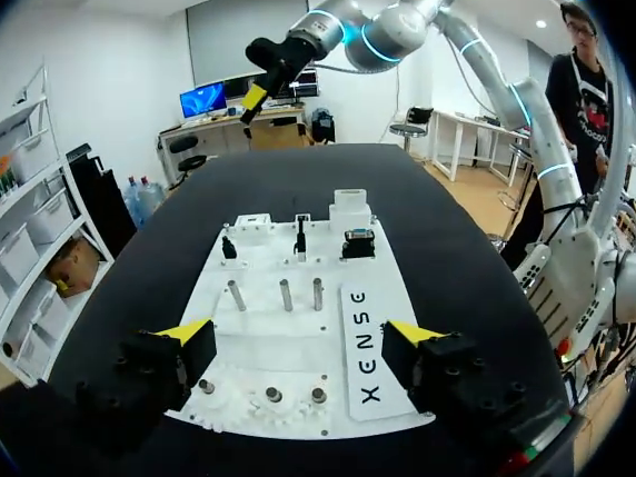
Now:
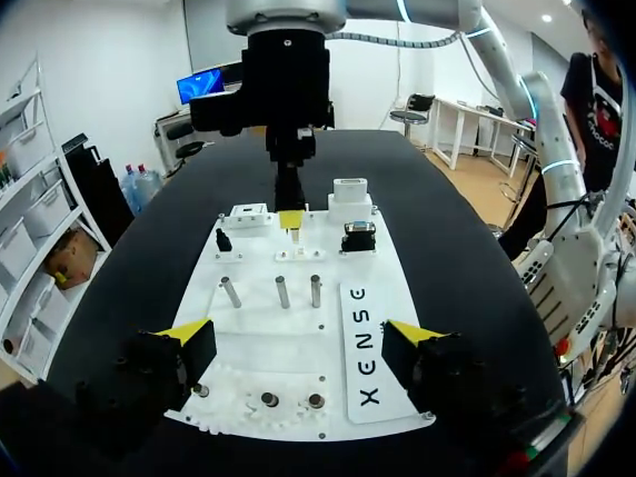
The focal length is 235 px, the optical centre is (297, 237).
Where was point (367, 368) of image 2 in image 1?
[368, 367]
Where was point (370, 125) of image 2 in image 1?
[370, 138]
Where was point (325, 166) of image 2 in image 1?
[326, 178]
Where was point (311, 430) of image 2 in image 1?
[314, 427]
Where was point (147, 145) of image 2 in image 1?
[149, 157]
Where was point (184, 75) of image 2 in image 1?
[186, 88]
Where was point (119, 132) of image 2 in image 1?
[122, 144]
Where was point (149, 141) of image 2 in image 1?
[152, 154]
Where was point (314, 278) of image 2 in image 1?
[316, 281]
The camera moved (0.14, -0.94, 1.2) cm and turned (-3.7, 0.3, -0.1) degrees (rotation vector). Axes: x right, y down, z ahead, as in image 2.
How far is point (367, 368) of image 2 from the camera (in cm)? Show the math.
In image 1: (368, 367)
Lens distortion: too large to triangulate
Depth ≈ 16.7 cm
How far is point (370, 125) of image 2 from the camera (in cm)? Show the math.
In image 1: (370, 138)
Lens distortion: too large to triangulate
Depth ≈ 275.2 cm
